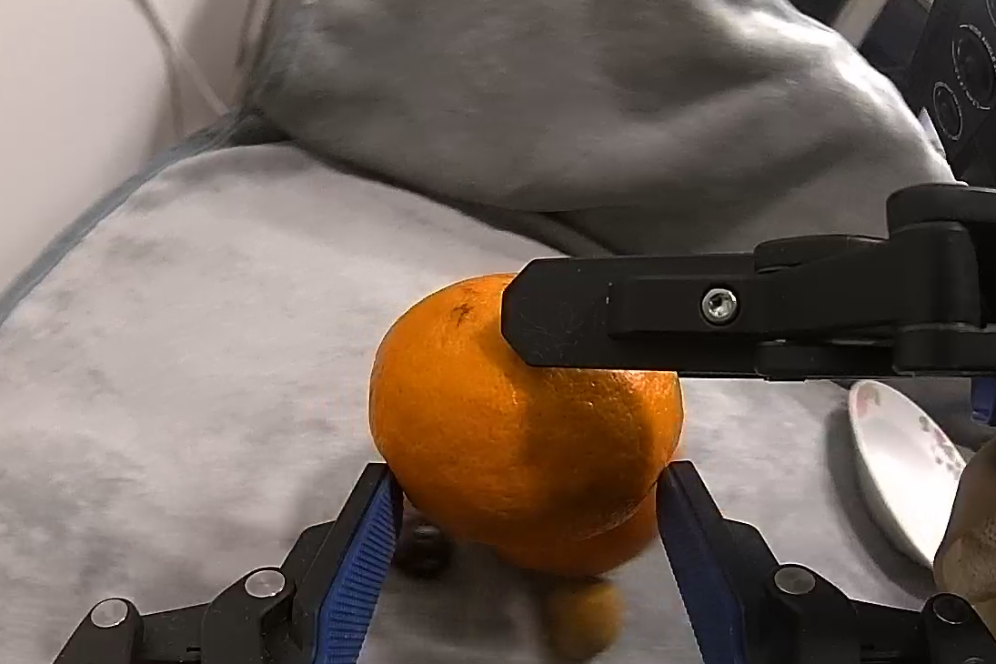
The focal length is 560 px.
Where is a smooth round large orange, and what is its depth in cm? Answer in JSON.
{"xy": [503, 447], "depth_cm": 9.9}
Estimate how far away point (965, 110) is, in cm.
11.1
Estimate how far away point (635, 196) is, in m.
0.327
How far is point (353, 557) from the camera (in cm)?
8.6
